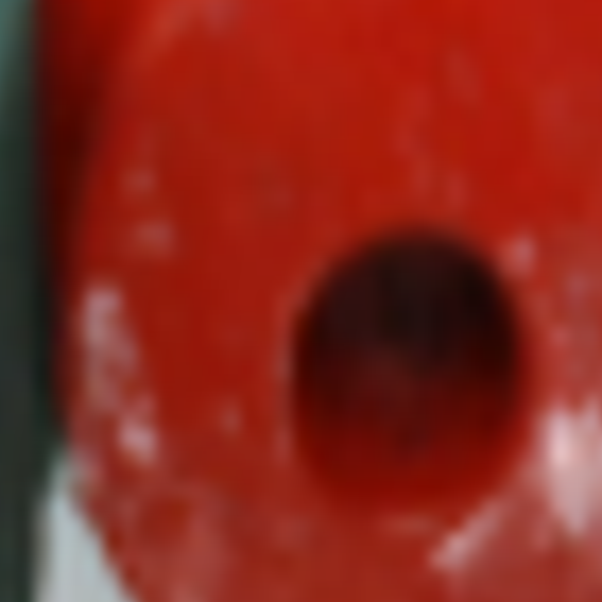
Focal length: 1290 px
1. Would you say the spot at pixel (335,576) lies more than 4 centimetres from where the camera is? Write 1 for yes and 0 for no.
1
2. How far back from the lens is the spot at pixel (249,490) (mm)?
95 millimetres
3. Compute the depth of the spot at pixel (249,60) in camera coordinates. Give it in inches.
3.5 inches
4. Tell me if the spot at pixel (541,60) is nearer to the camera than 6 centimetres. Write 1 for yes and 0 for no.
0
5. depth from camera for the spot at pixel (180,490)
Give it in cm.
9.5 centimetres
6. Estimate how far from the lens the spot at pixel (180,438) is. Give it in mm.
94 millimetres
